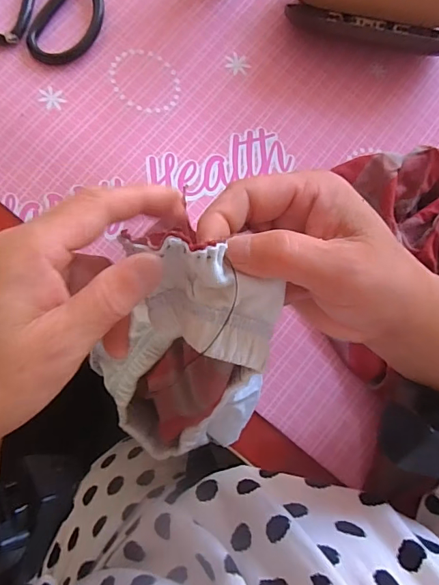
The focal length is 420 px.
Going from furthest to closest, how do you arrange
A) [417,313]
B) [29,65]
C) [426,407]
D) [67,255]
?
[29,65]
[426,407]
[417,313]
[67,255]

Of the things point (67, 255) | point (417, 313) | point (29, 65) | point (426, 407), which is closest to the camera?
point (67, 255)

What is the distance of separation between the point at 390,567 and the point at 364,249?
0.174m

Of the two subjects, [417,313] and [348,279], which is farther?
[417,313]

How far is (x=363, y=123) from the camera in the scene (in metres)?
0.371

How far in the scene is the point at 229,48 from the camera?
35.9 cm

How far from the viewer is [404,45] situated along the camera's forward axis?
1.224ft

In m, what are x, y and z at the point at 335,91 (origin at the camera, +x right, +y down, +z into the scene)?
(0.104, -0.181, 0.368)

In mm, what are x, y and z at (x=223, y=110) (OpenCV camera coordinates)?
(4, -159, 356)

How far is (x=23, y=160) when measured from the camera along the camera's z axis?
1.093ft

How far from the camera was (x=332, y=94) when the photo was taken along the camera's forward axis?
1.209 ft

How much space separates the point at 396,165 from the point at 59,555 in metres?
0.428

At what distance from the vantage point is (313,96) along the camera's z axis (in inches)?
14.42

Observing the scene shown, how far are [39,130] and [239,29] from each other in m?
0.197

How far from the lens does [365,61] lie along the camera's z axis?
1.226 feet

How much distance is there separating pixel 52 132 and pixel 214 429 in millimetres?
272

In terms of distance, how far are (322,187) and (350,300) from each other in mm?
53

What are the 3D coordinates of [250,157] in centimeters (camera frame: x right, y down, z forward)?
(2.7, -11.7, 35.6)

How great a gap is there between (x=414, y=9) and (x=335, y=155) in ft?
0.461

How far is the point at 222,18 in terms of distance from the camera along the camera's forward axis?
0.359 metres

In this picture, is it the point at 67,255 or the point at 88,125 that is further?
the point at 88,125

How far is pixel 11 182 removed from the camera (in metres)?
0.332

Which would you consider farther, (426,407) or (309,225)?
(426,407)
